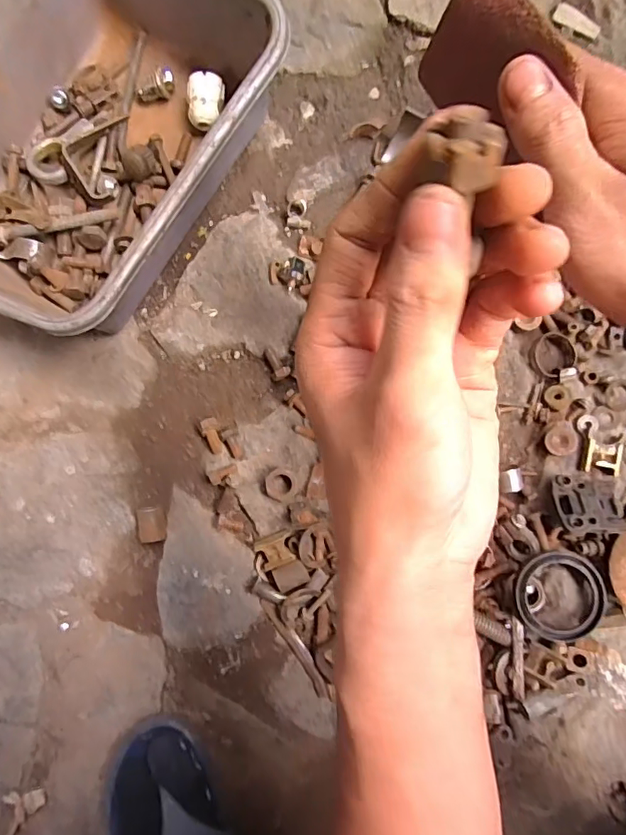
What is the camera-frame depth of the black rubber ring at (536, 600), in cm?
44.4
